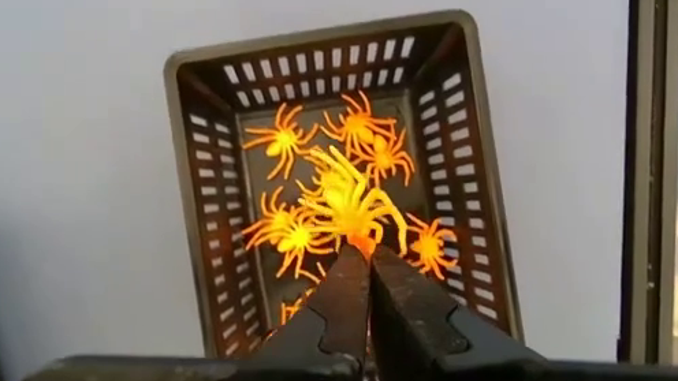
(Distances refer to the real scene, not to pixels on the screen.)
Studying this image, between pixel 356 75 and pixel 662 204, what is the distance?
15.4 cm

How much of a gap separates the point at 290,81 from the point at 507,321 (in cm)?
12.2

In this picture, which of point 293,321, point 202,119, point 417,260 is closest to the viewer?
point 293,321

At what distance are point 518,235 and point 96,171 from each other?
20.1 centimetres

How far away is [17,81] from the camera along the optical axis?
201mm

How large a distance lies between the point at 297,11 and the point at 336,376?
0.661 feet

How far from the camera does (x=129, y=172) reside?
0.667ft

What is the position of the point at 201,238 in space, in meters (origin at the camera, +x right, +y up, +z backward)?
(-0.048, -0.017, -0.153)

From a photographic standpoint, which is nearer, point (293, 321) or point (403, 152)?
point (293, 321)

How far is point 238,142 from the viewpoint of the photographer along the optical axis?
19.8 cm

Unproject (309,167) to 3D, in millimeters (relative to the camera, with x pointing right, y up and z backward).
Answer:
(-14, 10, -199)

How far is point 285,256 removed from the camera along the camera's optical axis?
7.79 inches

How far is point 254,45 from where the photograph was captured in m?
0.15

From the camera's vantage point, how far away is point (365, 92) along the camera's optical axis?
0.20 meters

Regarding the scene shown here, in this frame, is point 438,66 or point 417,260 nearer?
point 438,66

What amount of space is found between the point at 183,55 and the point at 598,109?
0.19 meters

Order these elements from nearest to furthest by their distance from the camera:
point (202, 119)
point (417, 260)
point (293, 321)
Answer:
point (293, 321)
point (202, 119)
point (417, 260)

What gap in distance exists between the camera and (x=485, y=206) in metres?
0.16

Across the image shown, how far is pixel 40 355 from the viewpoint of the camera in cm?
19.9

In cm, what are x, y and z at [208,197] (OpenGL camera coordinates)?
(-4.9, -0.3, -16.3)

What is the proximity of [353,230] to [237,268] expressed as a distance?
0.05 m

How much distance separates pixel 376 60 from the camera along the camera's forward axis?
17.5cm
